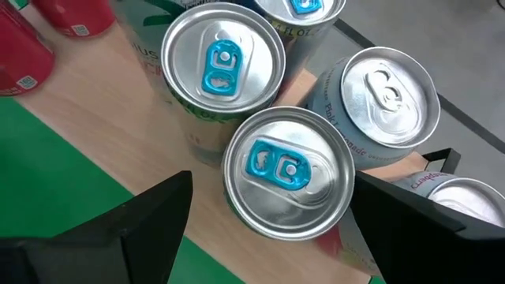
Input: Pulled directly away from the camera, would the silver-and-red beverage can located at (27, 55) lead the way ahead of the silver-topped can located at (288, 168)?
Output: Yes
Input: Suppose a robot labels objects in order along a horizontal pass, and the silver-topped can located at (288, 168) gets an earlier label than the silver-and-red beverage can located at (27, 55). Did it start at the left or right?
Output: Right
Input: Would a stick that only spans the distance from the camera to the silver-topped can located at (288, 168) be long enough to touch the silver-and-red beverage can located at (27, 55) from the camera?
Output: No
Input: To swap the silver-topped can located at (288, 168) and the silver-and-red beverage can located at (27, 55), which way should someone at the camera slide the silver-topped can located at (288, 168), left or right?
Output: Left
